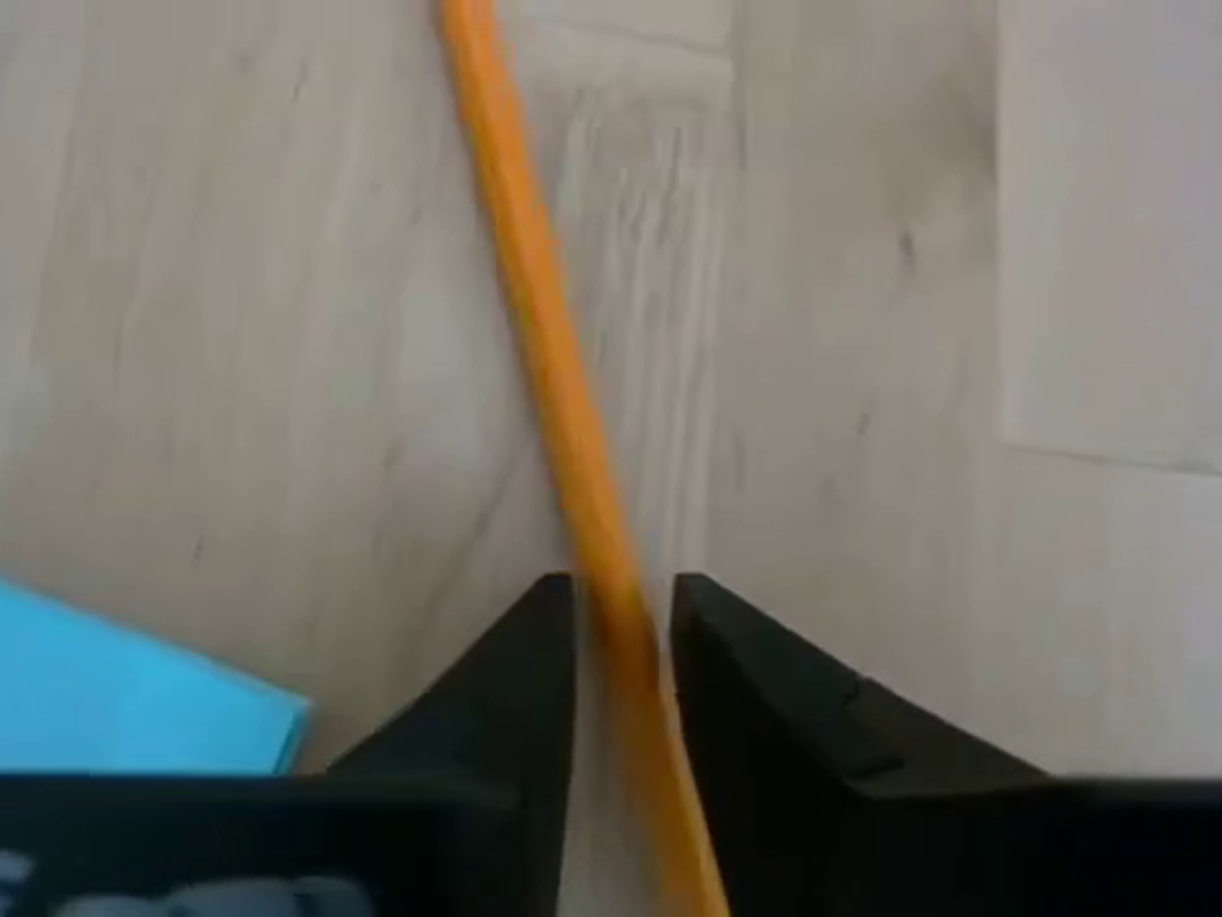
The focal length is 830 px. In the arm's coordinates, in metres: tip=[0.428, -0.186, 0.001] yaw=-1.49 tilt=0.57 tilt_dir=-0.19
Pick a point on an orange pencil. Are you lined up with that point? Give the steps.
Orange pencil: pixel (551, 406)
Spot straight below the gripper: (620, 603)
Error right in the picture: about -0.009 m
Error up in the picture: about 0.026 m
Picture right, in the arm's axes = (cos(yaw), sin(yaw)) = (cos(-1.49), sin(-1.49)) = (0.081, -0.997)
Picture up, in the arm's axes = (-sin(yaw), cos(yaw)) = (0.997, 0.081)
Move = error right * picture right + error up * picture up = -0.009 * (0.081, -0.997) + 0.026 * (0.997, 0.081) = (0.025, 0.011) m
Goal = tip + move = (0.428, -0.186) + (0.025, 0.011) = (0.453, -0.175) m
Distance to move = sqrt(0.025^2 + 0.011^2) = 0.027 m
Lined up (within 0.02 m)? 0.027 >= 0.02, so no
